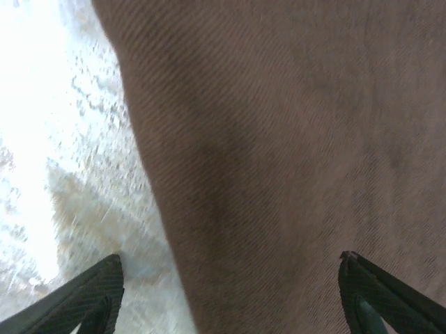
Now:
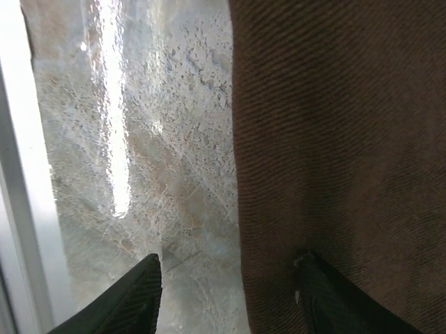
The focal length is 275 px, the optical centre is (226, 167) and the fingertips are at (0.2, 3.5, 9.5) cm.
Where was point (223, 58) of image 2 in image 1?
[108, 81]
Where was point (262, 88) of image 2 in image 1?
[150, 97]
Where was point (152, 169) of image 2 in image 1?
[56, 200]
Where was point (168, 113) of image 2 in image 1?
[63, 143]
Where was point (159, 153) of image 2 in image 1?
[60, 183]
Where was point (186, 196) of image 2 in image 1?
[99, 221]
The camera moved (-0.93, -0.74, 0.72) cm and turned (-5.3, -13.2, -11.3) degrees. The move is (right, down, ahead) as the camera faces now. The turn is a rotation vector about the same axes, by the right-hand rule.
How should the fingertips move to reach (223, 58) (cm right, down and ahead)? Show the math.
Match in image 1: (108, 81)
Lens distortion: small
Corrected for the turn = (108, 81) rotated by (5.3, 13.2, 11.3) degrees = (195, 43)
Disparity in x = 195 - 223 = -28 px
Pixels from centre = 195 - 226 = -31 px
Depth = (focal length · move right - pixels from centre · move ahead) / disparity = (275 · (-0.93) - (-31) · 0.72) / (-28) = (-255.75 - (-22.32)) / (-28) = -233.43 / (-28) = 8.3 cm
Right of the camera = (x - centre x) · depth / focal length = (223 - 226) · 8.3 / 275 = -0.1 cm
Down from the camera = (y - centre y) · depth / focal length = (58 - 167) · 8.3 / 275 = -3.3 cm
Offset = (right, down, depth) - fingertips = (-0.1, -3.3, 8.3) - (0.2, 3.5, 9.5) = (-0.3, -6.8, -1.2) cm
Would the fingertips close on that exact spot? no
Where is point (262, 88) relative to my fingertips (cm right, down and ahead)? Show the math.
Match in image 1: (150, 97)
Lens distortion: small
Corrected for the turn = (150, 97) rotated by (5.3, 13.2, 11.3) degrees = (231, 64)
Disparity in x = 231 - 262 = -31 px
Pixels from centre = 231 - 226 = 5 px
Depth = (focal length · move right - pixels from centre · move ahead) / disparity = (275 · (-0.93) - 5 · 0.72) / (-31) = (-255.75 - 3.6) / (-31) = -259.35 / (-31) = 8.4 cm
Right of the camera = (x - centre x) · depth / focal length = (262 - 226) · 8.4 / 275 = 1.1 cm
Down from the camera = (y - centre y) · depth / focal length = (88 - 167) · 8.4 / 275 = -2.4 cm
Offset = (right, down, depth) - fingertips = (1.1, -2.4, 8.4) - (0.2, 3.5, 9.5) = (0.9, -5.9, -1.1) cm
Would the fingertips close on that exact spot? no
